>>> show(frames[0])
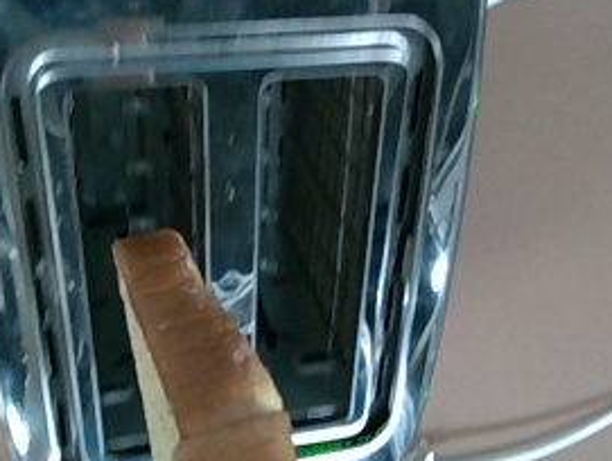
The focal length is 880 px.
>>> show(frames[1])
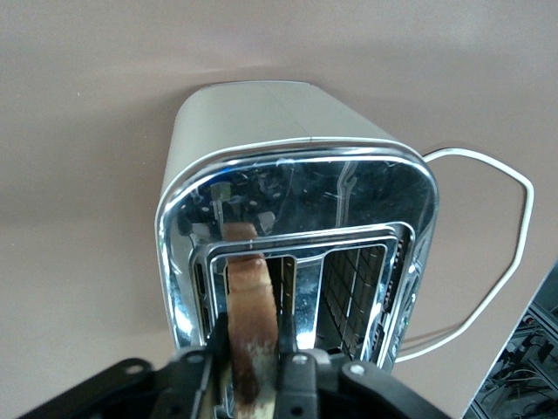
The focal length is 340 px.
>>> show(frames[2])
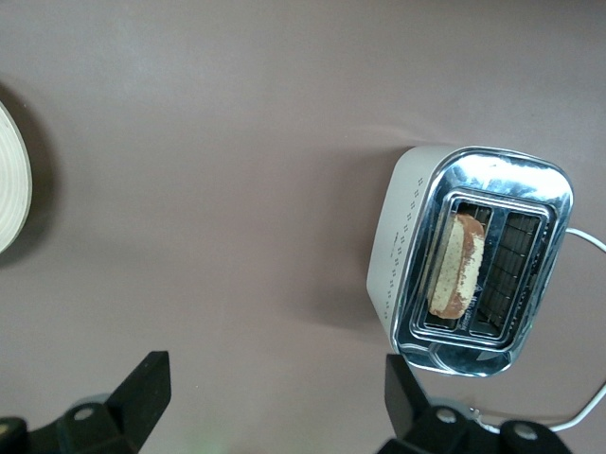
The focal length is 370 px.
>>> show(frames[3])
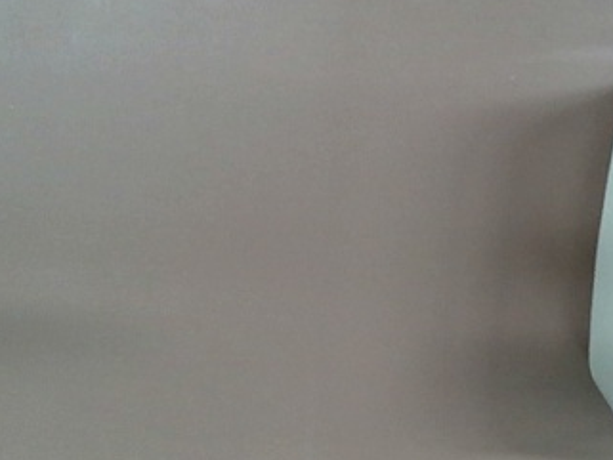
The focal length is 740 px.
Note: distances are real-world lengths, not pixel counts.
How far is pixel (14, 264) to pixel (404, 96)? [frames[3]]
32.0 cm
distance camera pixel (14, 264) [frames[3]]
58.7 cm
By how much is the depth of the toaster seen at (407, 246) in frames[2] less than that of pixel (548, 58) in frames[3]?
11.9 cm
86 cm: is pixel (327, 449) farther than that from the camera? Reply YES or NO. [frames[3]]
NO
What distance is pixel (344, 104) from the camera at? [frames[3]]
53.3 cm
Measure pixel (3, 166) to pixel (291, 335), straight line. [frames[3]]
24.6 cm
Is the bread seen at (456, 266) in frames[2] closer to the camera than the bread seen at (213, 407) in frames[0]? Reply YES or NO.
NO
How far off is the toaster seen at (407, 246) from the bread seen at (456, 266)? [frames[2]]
6.2 cm
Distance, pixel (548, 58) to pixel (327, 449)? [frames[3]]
34.4 cm
